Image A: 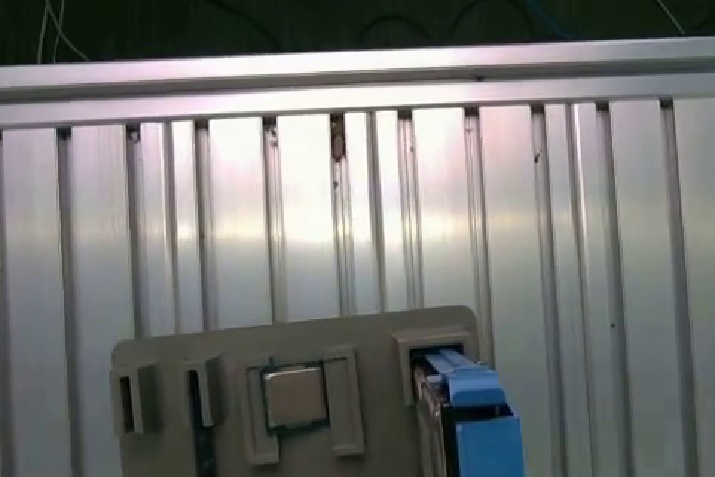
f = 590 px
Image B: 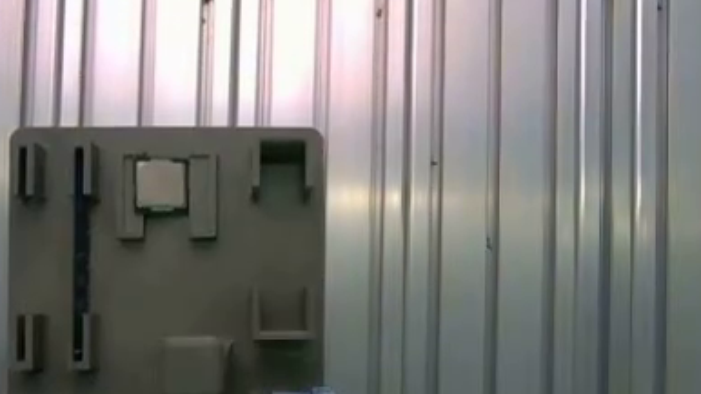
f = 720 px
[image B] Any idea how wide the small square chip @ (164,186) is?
Approx. 3.3 centimeters.
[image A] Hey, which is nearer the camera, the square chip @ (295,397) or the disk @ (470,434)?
The disk.
